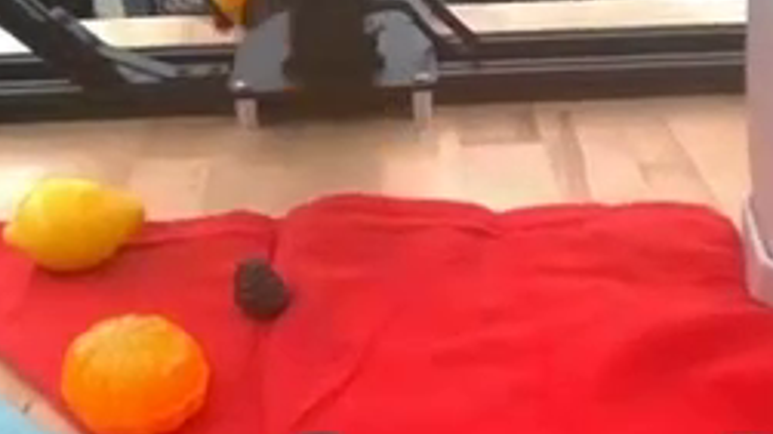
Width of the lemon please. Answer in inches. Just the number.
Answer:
1.8
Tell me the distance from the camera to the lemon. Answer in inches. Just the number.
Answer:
18.0
